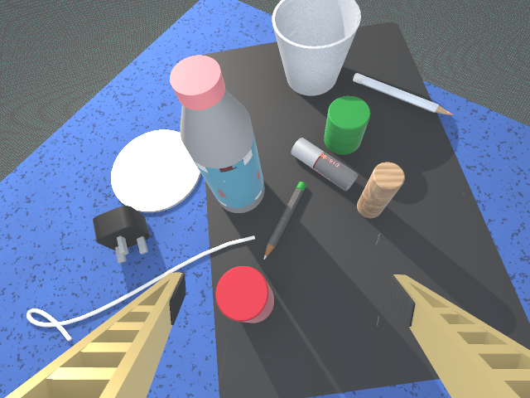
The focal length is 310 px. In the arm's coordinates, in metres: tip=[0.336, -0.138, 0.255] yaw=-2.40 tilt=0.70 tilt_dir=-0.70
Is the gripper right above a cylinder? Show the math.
Cylinder: at (244, 295)
Going straight down, the gripper lands at: (291, 311)
Error right in the image ≈ -0.033 m
Error up in the image ≈ 0.007 m
Image right, in the arm's axes = (cos(yaw), sin(yaw)) = (cos(-2.40), sin(-2.40)) = (-0.737, -0.675)
Image up, in the arm's axes = (-sin(yaw), cos(yaw)) = (0.675, -0.737)
Move = error right × image right + error up × image up = -0.033 × (-0.737, -0.675) + 0.007 × (0.675, -0.737) = (0.029, 0.017) m
Target = tip + move = (0.336, -0.138) + (0.029, 0.017) = (0.365, -0.121) m
Distance to move = √(0.029² + 0.017²) = 0.034 m
Lined up (within 0.02 m)? 0.034 ≥ 0.02, so no
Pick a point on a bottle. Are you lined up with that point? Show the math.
Bottle: at (218, 134)
Going straight down, the gripper lands at: (291, 311)
Error right in the image ≈ -0.044 m
Error up in the image ≈ 0.103 m
Image right, in the arm's axes = (cos(yaw), sin(yaw)) = (cos(-2.40), sin(-2.40)) = (-0.737, -0.675)
Image up, in the arm's axes = (-sin(yaw), cos(yaw)) = (0.675, -0.737)
Move = error right × image right + error up × image up = -0.044 × (-0.737, -0.675) + 0.103 × (0.675, -0.737) = (0.102, -0.046) m
Target = tip + move = (0.336, -0.138) + (0.102, -0.046) = (0.438, -0.184) m
Distance to move = √(0.102² + (-0.046)²) = 0.112 m
Lined up (within 0.02 m)? 0.112 ≥ 0.02, so no
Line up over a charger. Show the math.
Charger: at (122, 230)
Going straight down, the gripper lands at: (291, 311)
Error right in the image ≈ -0.149 m
Error up in the image ≈ 0.066 m
Image right, in the arm's axes = (cos(yaw), sin(yaw)) = (cos(-2.40), sin(-2.40)) = (-0.737, -0.675)
Image up, in the arm's axes = (-sin(yaw), cos(yaw)) = (0.675, -0.737)
Move = error right × image right + error up × image up = -0.149 × (-0.737, -0.675) + 0.066 × (0.675, -0.737) = (0.154, 0.052) m
Target = tip + move = (0.336, -0.138) + (0.154, 0.052) = (0.490, -0.086) m
Distance to move = √(0.154² + 0.052²) = 0.163 m
Already lined up (within 0.02 m)? 0.163 ≥ 0.02, so no
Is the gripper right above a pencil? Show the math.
Pencil: at (285, 218)
Going straight down, the gripper lands at: (291, 311)
Error right in the image ≈ -0.004 m
Error up in the image ≈ 0.085 m
Image right, in the arm's axes = (cos(yaw), sin(yaw)) = (cos(-2.40), sin(-2.40)) = (-0.737, -0.675)
Image up, in the arm's axes = (-sin(yaw), cos(yaw)) = (0.675, -0.737)
Move = error right × image right + error up × image up = -0.004 × (-0.737, -0.675) + 0.085 × (0.675, -0.737) = (0.060, -0.060) m
Target = tip + move = (0.336, -0.138) + (0.060, -0.060) = (0.396, -0.198) m
Distance to move = √(0.060² + (-0.060)²) = 0.085 m
Lined up (within 0.02 m)? 0.085 ≥ 0.02, so no
